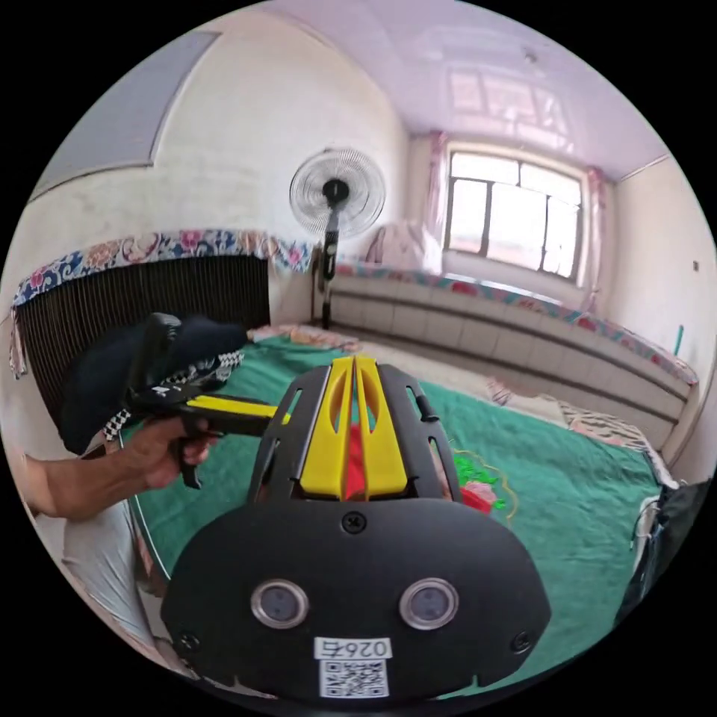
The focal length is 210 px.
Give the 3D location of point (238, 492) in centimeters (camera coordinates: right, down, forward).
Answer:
(-23.3, 24.4, 32.1)

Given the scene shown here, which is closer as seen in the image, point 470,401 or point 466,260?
point 470,401

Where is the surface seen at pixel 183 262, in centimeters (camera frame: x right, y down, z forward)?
(-87.6, -50.8, 75.1)

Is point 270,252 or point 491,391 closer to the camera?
point 491,391

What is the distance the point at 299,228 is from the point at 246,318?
2.818 ft

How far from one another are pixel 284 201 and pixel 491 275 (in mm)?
3088

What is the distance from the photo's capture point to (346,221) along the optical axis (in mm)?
1050

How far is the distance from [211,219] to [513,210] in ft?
13.228

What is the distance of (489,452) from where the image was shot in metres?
0.454

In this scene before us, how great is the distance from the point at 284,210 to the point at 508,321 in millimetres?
1752

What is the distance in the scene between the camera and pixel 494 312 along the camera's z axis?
3.850ft

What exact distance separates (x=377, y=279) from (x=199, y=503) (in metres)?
1.551

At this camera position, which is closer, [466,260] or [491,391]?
[491,391]

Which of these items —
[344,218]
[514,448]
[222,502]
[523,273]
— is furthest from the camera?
[523,273]

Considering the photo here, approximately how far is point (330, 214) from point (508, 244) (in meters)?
3.249

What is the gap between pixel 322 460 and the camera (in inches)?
2.70

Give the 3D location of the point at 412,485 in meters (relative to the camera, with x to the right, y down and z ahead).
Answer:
(0.017, 0.039, 0.061)

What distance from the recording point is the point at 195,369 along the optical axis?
541mm

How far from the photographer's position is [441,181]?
2479 mm

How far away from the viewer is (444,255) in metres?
3.079

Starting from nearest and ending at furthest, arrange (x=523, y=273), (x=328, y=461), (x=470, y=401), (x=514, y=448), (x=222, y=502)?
(x=328, y=461)
(x=222, y=502)
(x=514, y=448)
(x=470, y=401)
(x=523, y=273)

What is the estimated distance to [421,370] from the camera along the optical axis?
0.869 m

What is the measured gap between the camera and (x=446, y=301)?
130.2cm
